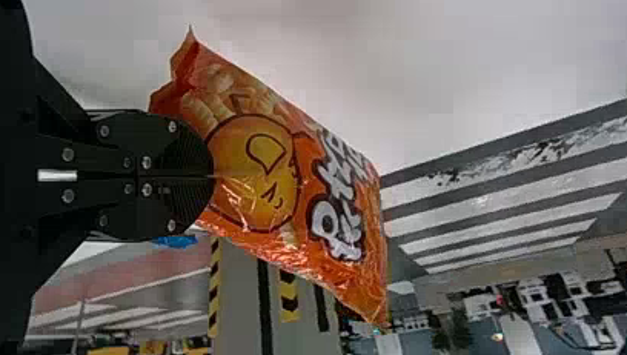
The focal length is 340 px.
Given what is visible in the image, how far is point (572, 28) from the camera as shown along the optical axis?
34.1cm

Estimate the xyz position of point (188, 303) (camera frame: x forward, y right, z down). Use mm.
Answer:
(5520, -2062, 2078)

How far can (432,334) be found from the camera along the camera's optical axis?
40.790ft

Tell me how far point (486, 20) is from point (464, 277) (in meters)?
6.673

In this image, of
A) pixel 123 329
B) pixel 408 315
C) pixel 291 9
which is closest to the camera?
pixel 291 9

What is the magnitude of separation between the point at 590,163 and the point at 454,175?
111.5 cm

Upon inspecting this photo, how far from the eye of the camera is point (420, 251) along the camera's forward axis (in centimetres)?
432.8

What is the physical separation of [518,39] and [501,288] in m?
8.976

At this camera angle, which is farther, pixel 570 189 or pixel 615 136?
pixel 570 189

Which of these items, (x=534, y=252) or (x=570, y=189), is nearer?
(x=570, y=189)

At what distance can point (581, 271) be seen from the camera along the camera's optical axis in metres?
5.227

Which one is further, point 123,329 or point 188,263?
point 123,329

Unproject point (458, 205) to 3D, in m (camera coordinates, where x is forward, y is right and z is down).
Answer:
(2.975, 1.302, 0.248)

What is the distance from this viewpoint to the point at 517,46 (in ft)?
1.164

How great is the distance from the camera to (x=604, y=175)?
275.6cm

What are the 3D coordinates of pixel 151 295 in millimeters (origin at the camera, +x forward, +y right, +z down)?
(4761, -2304, 1684)

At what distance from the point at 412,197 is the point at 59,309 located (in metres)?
5.262

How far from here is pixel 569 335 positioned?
9949mm

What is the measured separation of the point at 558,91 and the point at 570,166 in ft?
8.774

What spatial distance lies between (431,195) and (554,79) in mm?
2382

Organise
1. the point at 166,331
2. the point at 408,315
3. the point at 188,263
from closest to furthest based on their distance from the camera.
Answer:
the point at 188,263, the point at 166,331, the point at 408,315

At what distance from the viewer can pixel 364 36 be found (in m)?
0.323

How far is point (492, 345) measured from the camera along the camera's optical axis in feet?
37.930
